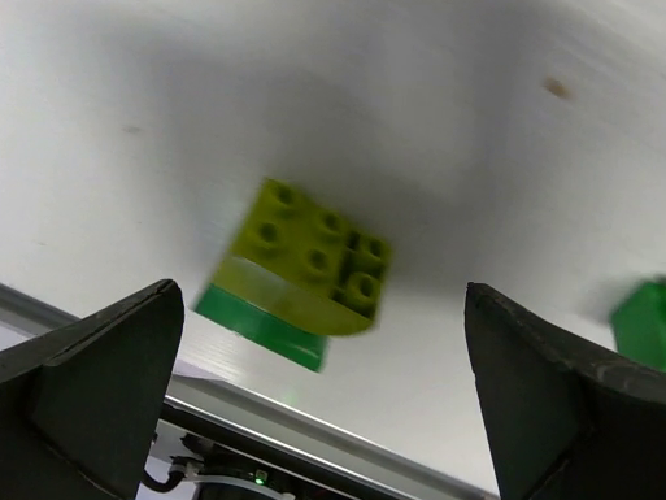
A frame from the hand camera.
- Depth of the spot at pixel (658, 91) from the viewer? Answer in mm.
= 111
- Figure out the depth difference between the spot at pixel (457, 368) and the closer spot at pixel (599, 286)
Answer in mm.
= 50
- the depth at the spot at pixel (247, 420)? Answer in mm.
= 305
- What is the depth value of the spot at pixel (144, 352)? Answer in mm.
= 123
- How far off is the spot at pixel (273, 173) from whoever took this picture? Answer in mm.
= 157
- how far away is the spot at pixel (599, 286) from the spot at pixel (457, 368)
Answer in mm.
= 70
